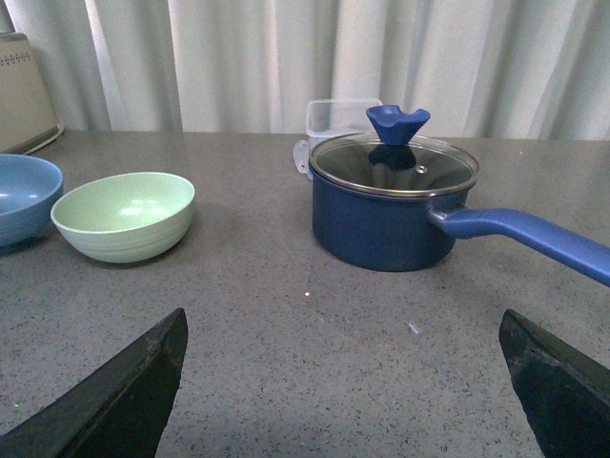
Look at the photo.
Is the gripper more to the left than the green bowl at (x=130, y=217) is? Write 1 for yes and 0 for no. 0
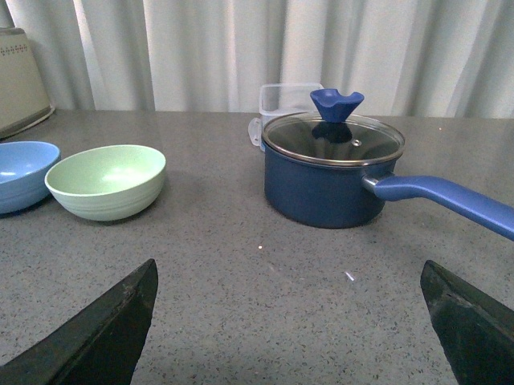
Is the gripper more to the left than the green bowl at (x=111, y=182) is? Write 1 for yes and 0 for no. 0
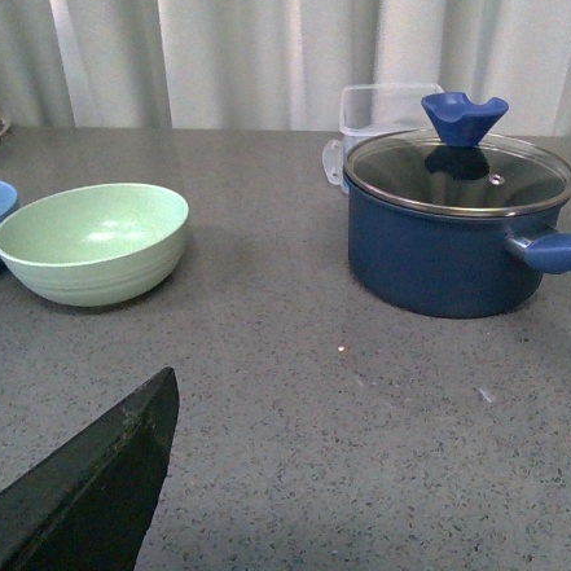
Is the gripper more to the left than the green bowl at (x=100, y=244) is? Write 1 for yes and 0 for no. 0
